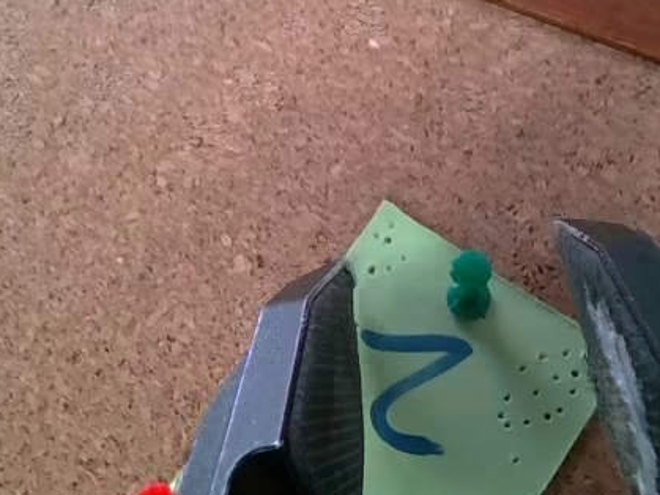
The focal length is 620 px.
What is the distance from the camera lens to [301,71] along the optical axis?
0.482ft

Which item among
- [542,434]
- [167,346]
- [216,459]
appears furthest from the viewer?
[167,346]

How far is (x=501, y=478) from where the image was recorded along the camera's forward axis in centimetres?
10.0

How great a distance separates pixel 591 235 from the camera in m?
0.095

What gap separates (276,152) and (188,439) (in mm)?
62

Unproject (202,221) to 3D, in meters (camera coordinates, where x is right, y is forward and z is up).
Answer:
(-0.027, 0.136, 0.006)

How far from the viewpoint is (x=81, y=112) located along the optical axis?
6.27 inches

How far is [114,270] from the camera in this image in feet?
0.449

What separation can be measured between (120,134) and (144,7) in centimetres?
4.2

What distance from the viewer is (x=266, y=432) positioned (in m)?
0.067

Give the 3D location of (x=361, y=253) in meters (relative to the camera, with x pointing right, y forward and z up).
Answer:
(0.006, 0.123, -0.001)

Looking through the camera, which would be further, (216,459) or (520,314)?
(520,314)

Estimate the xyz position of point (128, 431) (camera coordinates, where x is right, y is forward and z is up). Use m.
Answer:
(-0.038, 0.120, -0.035)

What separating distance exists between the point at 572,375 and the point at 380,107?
0.069m

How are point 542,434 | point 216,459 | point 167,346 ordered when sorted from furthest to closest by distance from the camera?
1. point 167,346
2. point 542,434
3. point 216,459

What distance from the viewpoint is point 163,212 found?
0.140 m

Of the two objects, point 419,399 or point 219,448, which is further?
point 419,399

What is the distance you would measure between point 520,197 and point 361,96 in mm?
43

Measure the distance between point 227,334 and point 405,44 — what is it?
77mm

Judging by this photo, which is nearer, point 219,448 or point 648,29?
point 219,448

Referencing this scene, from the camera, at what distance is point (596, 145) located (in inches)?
4.72

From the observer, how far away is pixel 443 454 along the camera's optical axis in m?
0.103

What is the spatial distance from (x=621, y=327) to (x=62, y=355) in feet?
0.353
